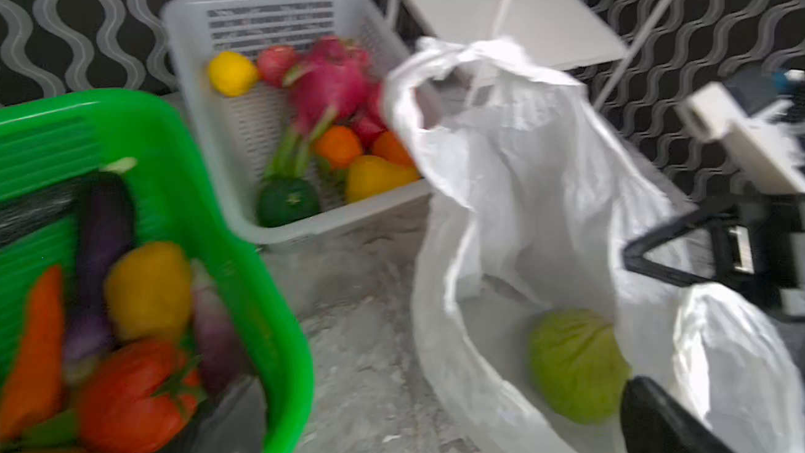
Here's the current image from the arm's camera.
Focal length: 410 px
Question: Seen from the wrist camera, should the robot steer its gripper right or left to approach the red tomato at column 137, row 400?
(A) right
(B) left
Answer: (B)

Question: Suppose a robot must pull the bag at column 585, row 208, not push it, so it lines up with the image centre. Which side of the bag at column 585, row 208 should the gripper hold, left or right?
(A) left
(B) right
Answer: (A)

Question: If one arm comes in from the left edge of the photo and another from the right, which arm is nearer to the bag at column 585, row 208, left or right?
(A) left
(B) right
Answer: (B)

